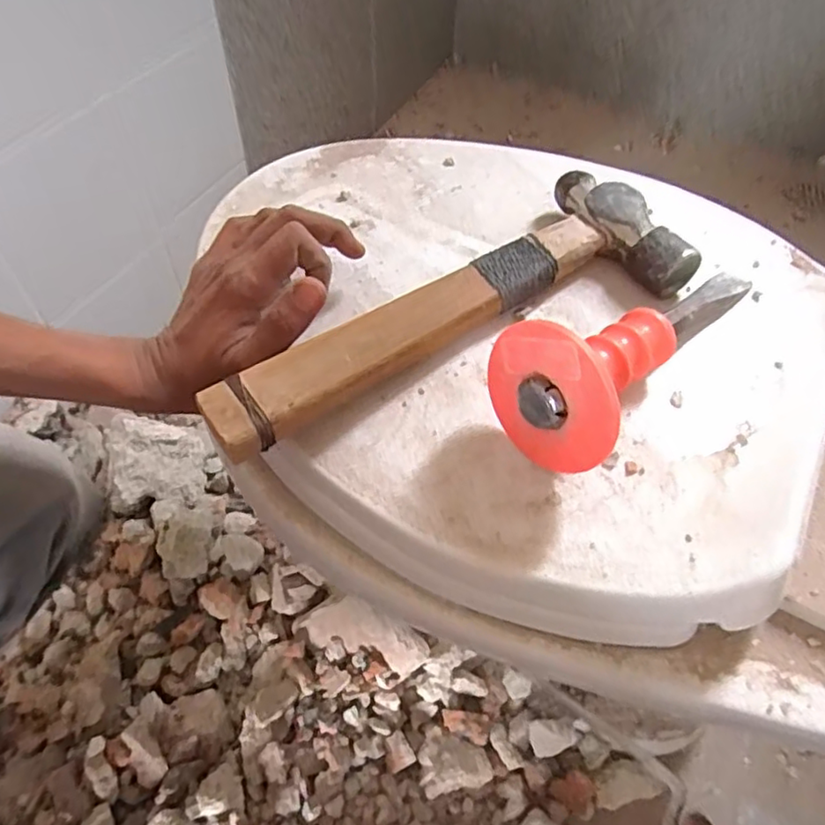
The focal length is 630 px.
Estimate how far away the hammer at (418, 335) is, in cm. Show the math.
Opposite edges: (198, 408), (670, 230)
Real size across the line of sight ≈ 29.1 cm
Size in pixels = √((670 - 198)² + (408 - 230)²) = 504 px
Distance = focal length · real size / size in pixels = 630 · 29.1 / 504 = 36.4 cm
